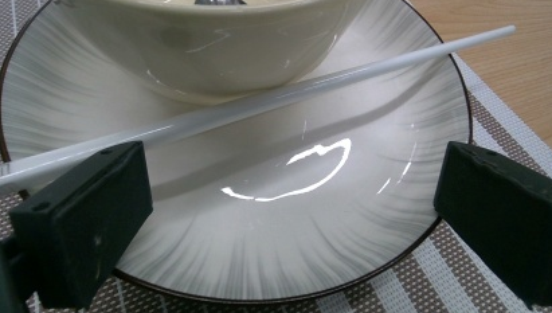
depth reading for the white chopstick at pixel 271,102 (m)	0.104
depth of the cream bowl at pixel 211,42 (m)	0.072
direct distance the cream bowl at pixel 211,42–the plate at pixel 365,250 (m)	0.077
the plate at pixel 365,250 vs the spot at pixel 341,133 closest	plate at pixel 365,250
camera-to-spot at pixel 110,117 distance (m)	0.123
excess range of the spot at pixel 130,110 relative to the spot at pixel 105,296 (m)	0.028
